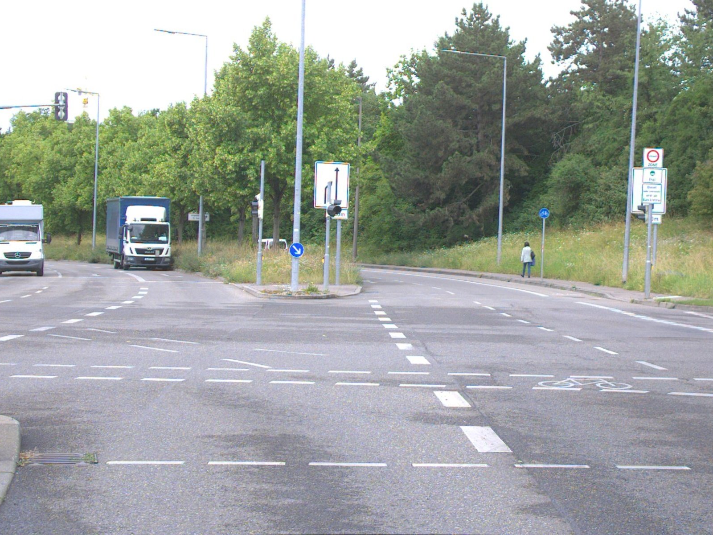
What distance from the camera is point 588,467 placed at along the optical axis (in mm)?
10348

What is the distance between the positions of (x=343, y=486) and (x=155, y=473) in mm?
1333

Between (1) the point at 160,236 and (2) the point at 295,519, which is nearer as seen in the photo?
(2) the point at 295,519

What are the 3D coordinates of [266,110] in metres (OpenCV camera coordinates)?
(-3.71, -6.41, 62.81)

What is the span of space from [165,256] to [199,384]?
61.4m

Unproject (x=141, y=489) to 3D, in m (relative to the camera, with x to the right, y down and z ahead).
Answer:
(-1.32, 1.35, 9.38)

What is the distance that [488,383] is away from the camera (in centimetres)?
1666

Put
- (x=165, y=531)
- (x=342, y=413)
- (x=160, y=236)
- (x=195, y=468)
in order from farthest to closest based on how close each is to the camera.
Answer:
(x=160, y=236) > (x=342, y=413) > (x=195, y=468) > (x=165, y=531)

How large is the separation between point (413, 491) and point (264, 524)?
5.02ft

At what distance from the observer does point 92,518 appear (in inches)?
329

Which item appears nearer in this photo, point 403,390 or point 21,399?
point 21,399

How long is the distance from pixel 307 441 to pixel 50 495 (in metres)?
2.83

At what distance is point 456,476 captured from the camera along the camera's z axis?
9878 millimetres

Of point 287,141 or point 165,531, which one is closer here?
point 165,531

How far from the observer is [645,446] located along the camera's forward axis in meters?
11.6

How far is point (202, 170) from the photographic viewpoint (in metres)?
76.6

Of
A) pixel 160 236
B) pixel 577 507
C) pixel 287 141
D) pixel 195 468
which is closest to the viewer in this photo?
pixel 577 507

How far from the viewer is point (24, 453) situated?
1046cm

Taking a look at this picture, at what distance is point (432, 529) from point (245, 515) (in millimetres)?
1121

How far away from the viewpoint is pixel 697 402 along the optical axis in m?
15.1

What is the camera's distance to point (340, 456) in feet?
35.0

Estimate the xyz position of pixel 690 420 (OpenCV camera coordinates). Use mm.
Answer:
(2922, 1326, 13337)

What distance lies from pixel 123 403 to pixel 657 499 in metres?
6.23
